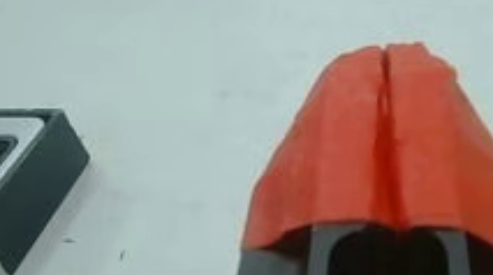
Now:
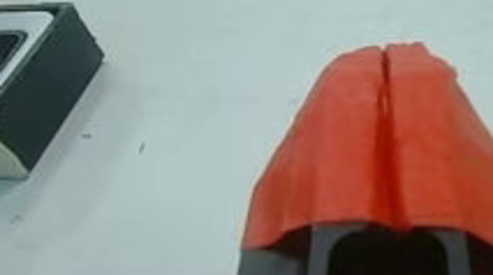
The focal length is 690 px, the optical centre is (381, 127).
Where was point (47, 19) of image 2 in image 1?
[38, 126]
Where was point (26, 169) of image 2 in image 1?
out of view
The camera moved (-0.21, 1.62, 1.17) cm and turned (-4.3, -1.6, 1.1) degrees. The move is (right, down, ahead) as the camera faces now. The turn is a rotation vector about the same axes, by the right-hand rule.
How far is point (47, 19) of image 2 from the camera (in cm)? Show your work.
In image 1: (38, 126)
Lens distortion: small
With the camera's turn undone = (38, 126) rotated by (4.3, 1.6, -1.1) degrees = (60, 81)
Disparity in y = 81 - 19 = 62 px
Pixels from centre = 81 - 127 = -46 px
Depth = (focal length × move down - pixels from centre × move ahead) / disparity = (690 × 1.62 - (-46) × 1.17) / 62 = (1117.8 - (-53.82)) / 62 = 1171.62 / 62 = 18.9 cm
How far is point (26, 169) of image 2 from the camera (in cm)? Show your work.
In image 1: out of view, so can't triangulate
Depth by eye ≈ 17.6 cm
